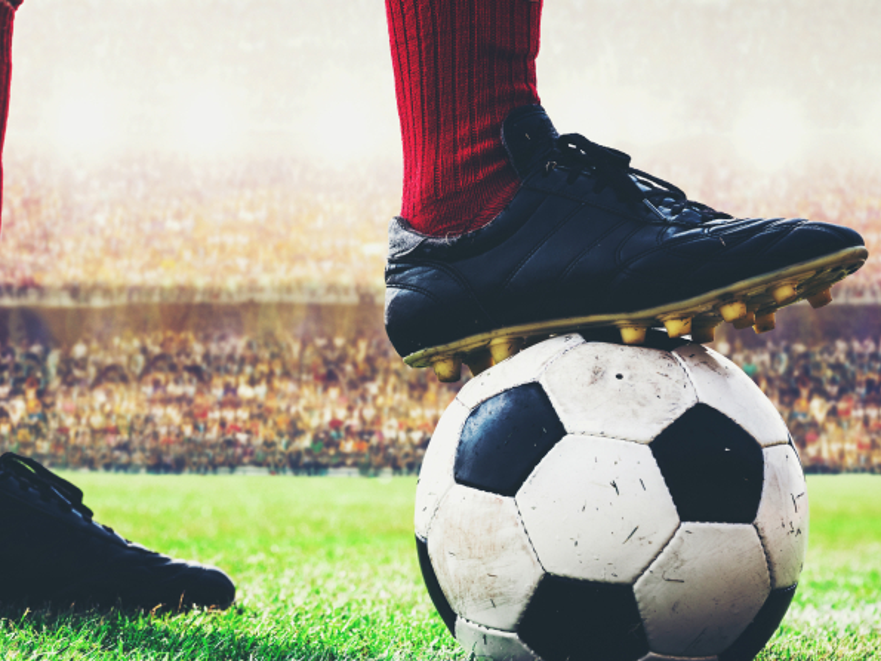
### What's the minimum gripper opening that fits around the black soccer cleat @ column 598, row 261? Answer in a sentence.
In reality, the black soccer cleat @ column 598, row 261 is 11.0 centimeters wide.

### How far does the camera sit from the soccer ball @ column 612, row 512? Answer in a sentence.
The estimated depth of the soccer ball @ column 612, row 512 from the camera is 52.3 centimeters.

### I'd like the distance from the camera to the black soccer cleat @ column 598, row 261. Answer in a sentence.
Measured from the camera, the black soccer cleat @ column 598, row 261 is 57.1 centimeters away.

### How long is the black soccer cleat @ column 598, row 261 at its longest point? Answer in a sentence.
The object referred to as the black soccer cleat @ column 598, row 261 is roughly 28.3 centimeters long.

